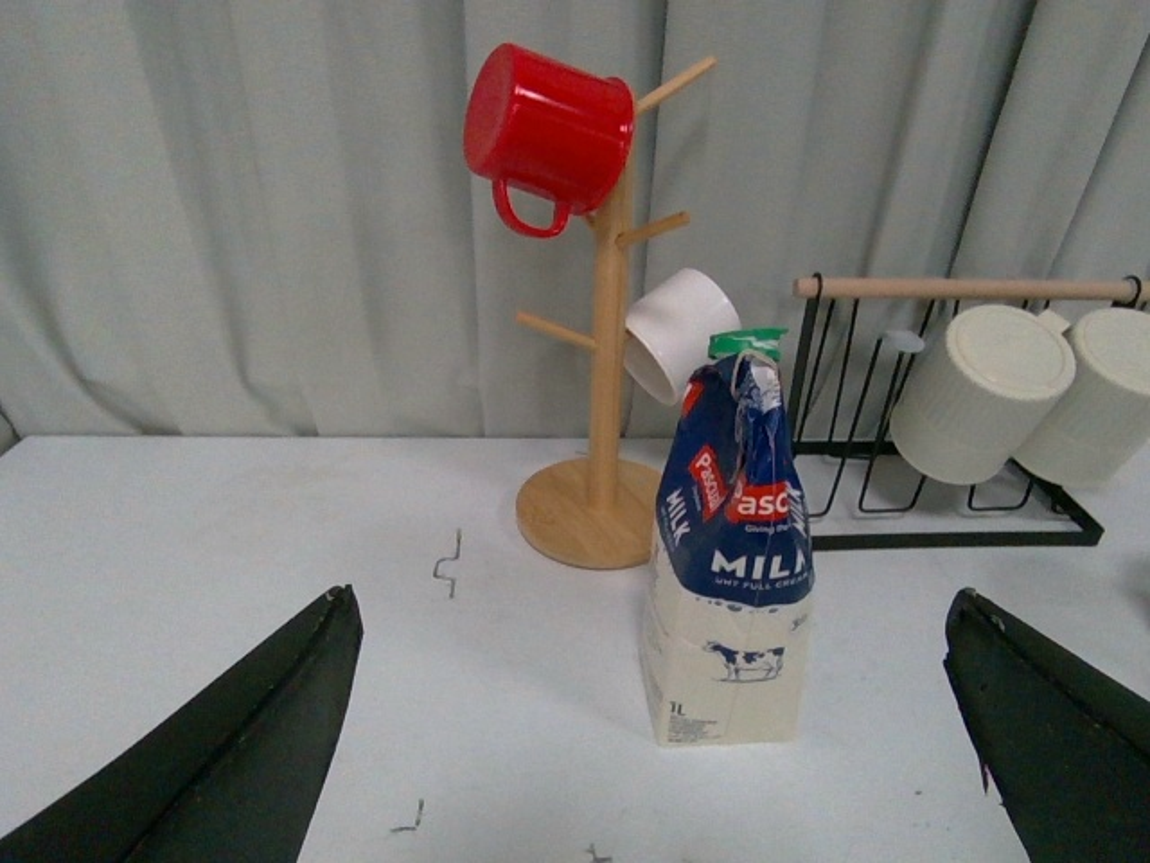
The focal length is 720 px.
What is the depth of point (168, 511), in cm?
54.5
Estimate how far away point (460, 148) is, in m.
0.486
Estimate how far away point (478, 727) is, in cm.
38.4
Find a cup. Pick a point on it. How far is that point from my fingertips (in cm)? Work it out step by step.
Where the fingertips would meet: at (638, 594), depth ≈ 10.2 cm
Cup: at (672, 324), depth ≈ 46.5 cm
Ahead = object depth − fingertip depth = 46.5 − 10.2 = 36.3 cm
Right of the fingertips ≈ 5.4 cm
Down from the fingertips ≈ -9.8 cm
Total distance = √(ahead² + right² + down²) = √(36.3² + 5.4² + (-9.8)²) = 38.0 cm
